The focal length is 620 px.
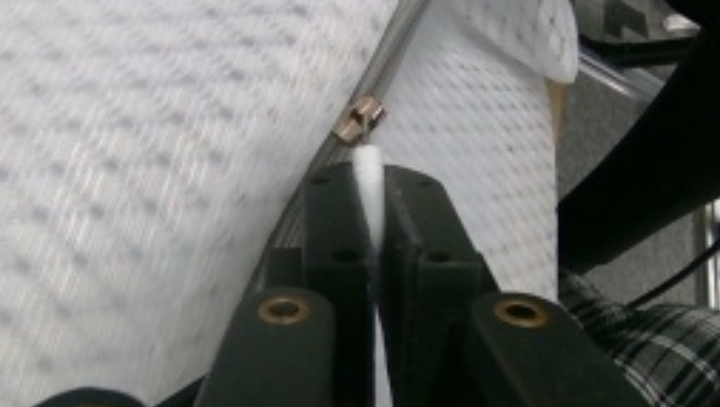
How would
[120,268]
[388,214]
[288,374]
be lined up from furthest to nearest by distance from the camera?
1. [120,268]
2. [388,214]
3. [288,374]

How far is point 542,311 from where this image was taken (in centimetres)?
7.8

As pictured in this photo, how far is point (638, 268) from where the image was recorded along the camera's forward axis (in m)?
1.113

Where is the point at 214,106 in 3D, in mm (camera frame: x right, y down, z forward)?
(-36, -24, 154)

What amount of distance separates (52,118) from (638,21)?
1.693 m

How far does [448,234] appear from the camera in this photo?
0.092 m

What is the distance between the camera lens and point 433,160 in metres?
0.178

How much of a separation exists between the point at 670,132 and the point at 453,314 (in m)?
0.325

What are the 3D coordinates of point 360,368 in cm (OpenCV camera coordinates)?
(0.0, 2.4, 8.9)

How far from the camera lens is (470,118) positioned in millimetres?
190

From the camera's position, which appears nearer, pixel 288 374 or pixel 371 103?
pixel 288 374

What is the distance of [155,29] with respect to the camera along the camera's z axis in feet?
0.526

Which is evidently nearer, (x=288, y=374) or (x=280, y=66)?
(x=288, y=374)

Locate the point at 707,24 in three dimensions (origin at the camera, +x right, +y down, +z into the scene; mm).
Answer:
(143, -74, 266)

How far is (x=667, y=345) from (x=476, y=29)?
0.566 feet

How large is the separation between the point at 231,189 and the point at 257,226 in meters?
0.011

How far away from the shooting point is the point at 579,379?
0.213 ft

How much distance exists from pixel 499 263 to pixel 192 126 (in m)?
0.090

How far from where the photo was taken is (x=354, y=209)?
0.104m

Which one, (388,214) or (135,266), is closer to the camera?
(388,214)

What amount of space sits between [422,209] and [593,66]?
141.4 centimetres

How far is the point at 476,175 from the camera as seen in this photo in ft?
0.597

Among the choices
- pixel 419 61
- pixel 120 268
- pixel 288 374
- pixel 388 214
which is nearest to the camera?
pixel 288 374
